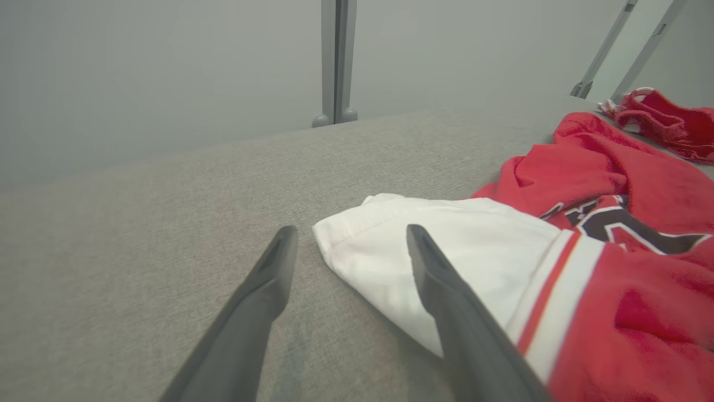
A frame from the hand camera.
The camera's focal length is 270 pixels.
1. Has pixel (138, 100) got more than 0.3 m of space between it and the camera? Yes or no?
yes
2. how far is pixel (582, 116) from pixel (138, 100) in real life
approximately 0.598 m
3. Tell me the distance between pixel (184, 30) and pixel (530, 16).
approximately 0.774 m
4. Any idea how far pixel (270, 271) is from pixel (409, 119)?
approximately 0.291 m
